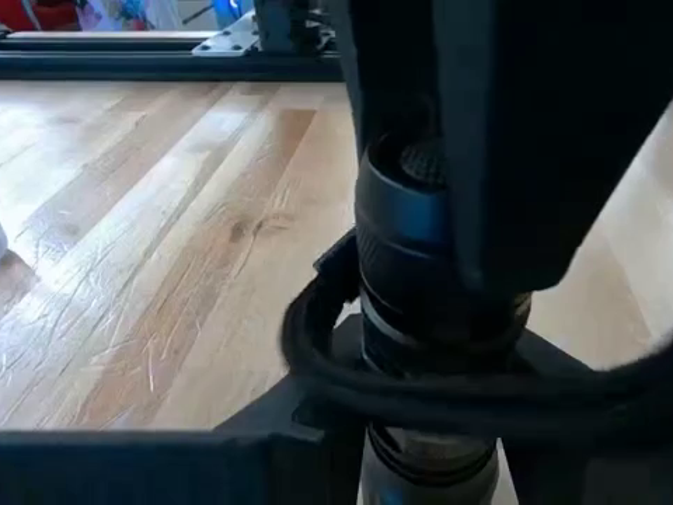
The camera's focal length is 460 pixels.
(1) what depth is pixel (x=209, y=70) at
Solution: Roughly 396mm from the viewpoint.
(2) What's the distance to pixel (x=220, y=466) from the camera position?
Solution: Its depth is about 36mm.
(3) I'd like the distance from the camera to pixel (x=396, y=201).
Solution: Around 67mm.
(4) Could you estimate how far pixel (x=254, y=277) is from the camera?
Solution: Approximately 213mm.
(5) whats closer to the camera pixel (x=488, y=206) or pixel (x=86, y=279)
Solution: I'd say pixel (x=488, y=206).
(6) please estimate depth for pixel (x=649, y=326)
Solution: 167mm from the camera.
